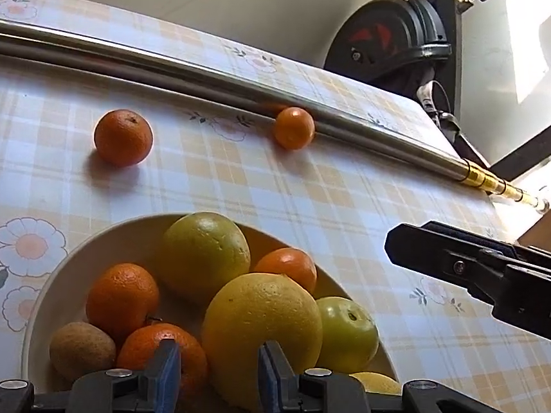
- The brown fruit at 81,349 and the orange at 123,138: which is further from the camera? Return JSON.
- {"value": "orange"}
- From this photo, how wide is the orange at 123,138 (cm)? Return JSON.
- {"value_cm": 3.7}
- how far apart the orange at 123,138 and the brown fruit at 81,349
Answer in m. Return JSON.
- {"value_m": 0.149}
